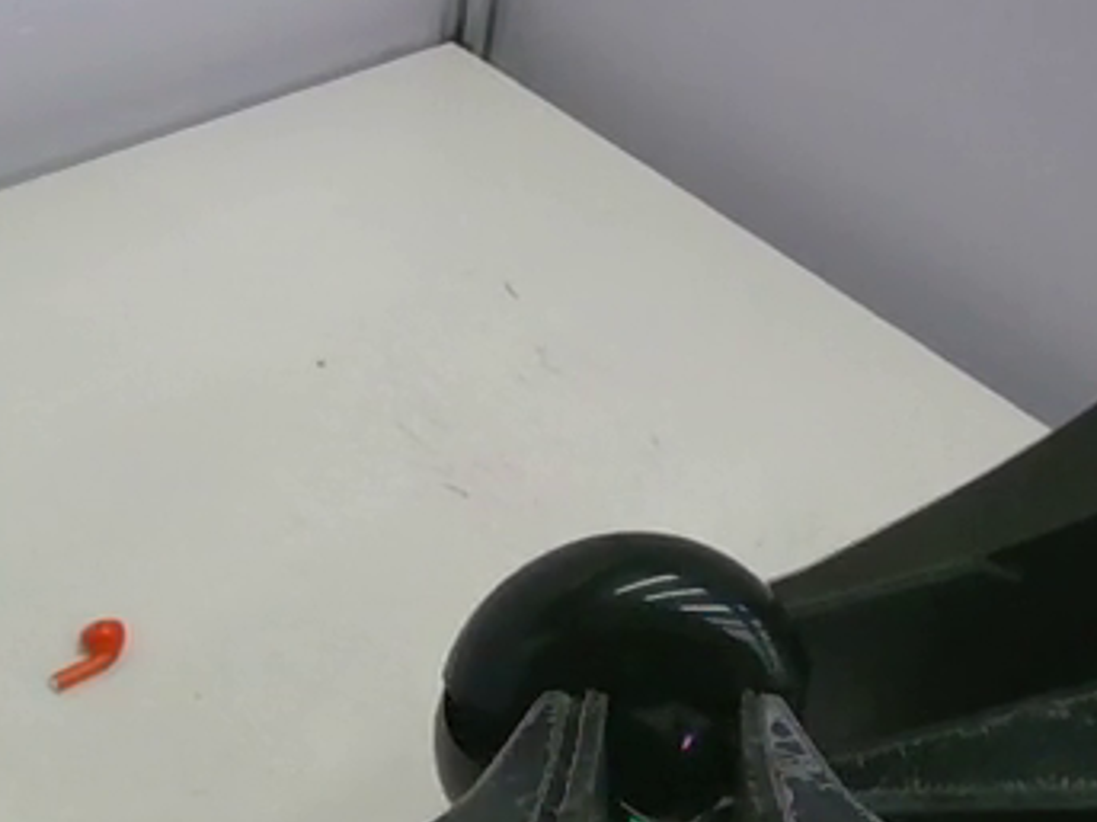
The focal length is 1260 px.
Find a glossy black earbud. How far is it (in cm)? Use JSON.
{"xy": [654, 622], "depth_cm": 15.0}
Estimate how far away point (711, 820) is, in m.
0.155
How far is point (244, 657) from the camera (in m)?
0.476
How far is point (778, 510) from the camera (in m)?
0.601
